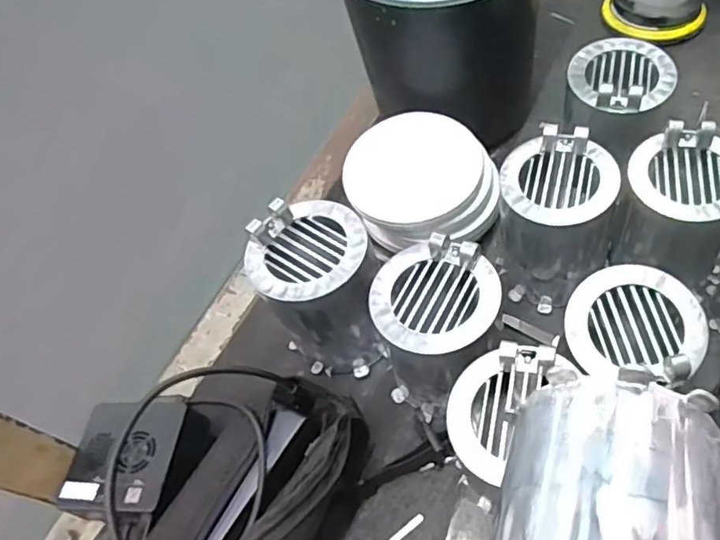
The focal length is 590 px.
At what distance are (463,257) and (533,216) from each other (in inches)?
2.61

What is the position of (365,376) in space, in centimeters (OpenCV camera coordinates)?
(0.7, 8.9, 48.8)

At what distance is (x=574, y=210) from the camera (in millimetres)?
406

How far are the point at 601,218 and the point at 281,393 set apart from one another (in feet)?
0.859

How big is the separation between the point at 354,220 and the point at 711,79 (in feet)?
1.451

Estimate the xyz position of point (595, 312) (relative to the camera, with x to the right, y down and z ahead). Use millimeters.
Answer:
(151, 27, 355)

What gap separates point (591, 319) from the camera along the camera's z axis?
352 millimetres

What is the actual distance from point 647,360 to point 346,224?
22.8 cm

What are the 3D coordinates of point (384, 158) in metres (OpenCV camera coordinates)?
(0.026, -0.100, 0.545)

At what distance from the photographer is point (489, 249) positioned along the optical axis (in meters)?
0.537

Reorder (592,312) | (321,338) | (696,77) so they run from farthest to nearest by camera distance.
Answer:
1. (696,77)
2. (321,338)
3. (592,312)

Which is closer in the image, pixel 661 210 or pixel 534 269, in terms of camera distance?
pixel 661 210

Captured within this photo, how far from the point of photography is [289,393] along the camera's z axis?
43.0 cm

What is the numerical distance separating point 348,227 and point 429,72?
18.5cm

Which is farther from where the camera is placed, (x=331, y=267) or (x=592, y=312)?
(x=331, y=267)

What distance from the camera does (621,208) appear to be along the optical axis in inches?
16.40

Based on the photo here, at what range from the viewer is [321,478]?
13.91 inches

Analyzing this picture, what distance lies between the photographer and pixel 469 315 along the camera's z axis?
14.84 inches

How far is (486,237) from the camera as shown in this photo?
0.539 m

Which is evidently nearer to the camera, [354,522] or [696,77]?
[354,522]

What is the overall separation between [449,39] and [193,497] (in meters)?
0.401

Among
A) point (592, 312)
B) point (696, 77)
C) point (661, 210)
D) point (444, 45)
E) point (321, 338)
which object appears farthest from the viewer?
point (696, 77)

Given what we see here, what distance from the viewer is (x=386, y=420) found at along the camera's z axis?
466mm
